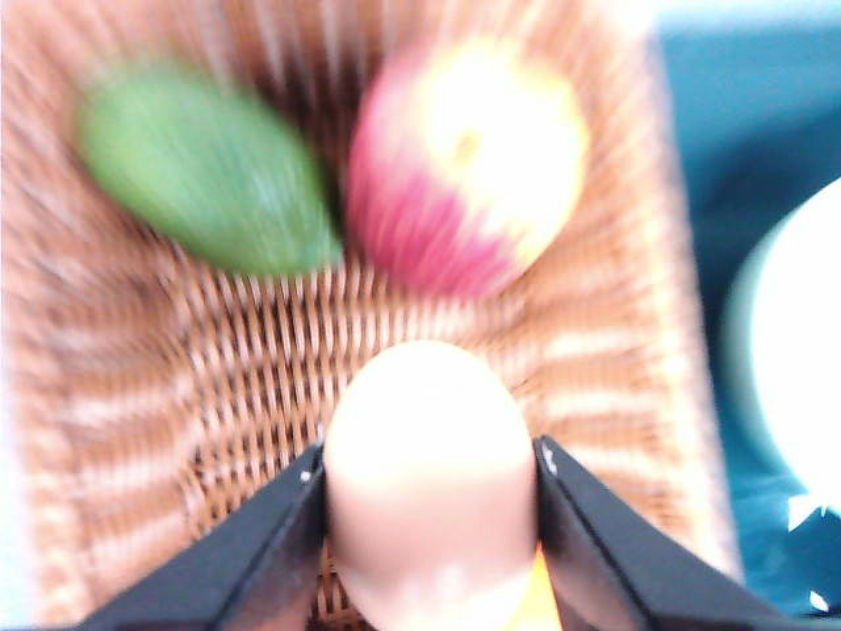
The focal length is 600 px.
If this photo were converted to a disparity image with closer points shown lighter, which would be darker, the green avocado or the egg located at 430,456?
the green avocado
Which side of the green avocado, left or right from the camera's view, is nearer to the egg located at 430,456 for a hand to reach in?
right
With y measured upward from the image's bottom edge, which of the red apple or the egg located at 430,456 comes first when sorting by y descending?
the red apple
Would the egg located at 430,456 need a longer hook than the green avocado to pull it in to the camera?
no
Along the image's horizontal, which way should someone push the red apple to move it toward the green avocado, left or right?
left
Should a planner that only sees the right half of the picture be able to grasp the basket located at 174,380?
no
